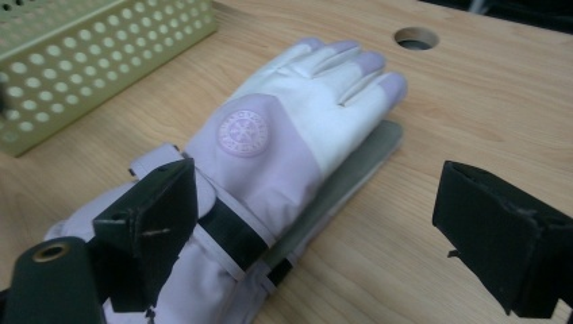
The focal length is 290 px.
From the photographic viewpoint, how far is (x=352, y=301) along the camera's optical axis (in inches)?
7.09

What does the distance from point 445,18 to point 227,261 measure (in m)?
0.384

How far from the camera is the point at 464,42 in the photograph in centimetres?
32.6

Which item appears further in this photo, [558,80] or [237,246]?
[558,80]

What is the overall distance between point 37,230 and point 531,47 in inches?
19.55

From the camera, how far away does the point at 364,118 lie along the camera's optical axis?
182 mm

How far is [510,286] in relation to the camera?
68 mm

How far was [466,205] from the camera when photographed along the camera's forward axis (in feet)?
0.264

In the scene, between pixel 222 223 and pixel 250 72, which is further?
pixel 250 72

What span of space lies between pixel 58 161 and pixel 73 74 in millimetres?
83

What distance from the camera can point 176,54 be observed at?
1.155 ft

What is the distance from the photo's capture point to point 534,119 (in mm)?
253

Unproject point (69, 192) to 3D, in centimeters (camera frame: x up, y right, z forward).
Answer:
(-2.5, -18.3, 24.7)

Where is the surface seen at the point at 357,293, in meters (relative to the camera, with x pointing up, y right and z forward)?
(-0.082, 0.045, 0.183)

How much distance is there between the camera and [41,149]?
0.280 meters

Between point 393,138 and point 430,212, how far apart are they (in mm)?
63

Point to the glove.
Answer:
(270, 142)

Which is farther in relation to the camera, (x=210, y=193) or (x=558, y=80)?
(x=558, y=80)
